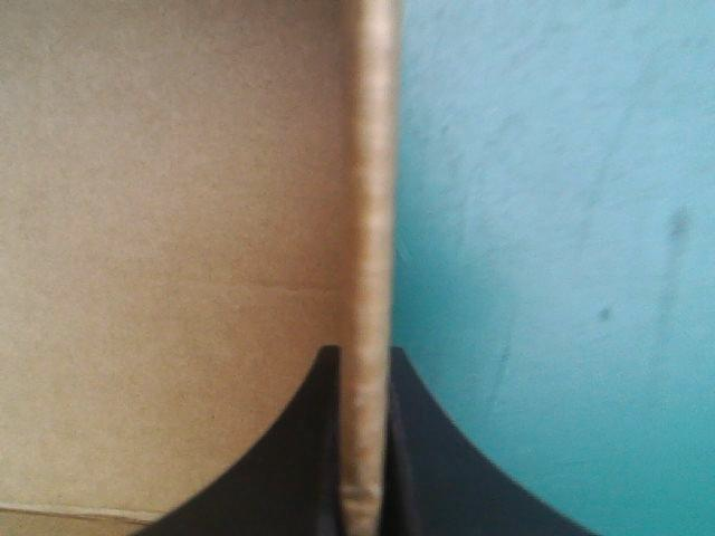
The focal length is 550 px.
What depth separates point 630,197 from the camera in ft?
0.636

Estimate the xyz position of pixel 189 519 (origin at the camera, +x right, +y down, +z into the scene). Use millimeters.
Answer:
(-18, 30, 61)

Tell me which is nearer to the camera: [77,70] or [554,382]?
[77,70]

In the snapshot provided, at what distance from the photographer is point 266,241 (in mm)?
161

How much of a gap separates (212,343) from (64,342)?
4.6cm

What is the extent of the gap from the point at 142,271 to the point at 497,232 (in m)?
0.119

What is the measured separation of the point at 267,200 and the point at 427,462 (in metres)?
0.099

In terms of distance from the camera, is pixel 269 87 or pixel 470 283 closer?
pixel 269 87

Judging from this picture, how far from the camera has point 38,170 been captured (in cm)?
16.2

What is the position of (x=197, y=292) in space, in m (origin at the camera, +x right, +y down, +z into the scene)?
(-0.047, 0.015, 0.165)

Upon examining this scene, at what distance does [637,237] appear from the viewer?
196 mm

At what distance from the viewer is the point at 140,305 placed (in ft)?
0.545

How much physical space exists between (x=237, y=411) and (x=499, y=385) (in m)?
0.096

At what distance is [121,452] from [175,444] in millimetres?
18

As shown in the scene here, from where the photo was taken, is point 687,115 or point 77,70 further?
point 687,115

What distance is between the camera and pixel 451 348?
0.671 ft

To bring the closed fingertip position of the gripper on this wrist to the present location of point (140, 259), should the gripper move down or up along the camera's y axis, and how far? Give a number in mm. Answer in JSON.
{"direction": "up", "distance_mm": 27}

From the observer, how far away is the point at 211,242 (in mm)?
162

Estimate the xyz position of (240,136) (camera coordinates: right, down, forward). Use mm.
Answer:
(-32, -30, 155)

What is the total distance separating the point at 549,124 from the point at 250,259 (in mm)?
112

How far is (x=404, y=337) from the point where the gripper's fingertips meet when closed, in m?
0.084

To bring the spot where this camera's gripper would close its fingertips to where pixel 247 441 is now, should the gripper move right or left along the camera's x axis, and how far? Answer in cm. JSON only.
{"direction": "left", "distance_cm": 3.5}

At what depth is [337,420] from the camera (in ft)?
0.294

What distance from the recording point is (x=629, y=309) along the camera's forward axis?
0.653 ft

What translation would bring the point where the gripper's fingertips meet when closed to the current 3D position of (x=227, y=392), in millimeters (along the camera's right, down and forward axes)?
(-41, 14, 48)
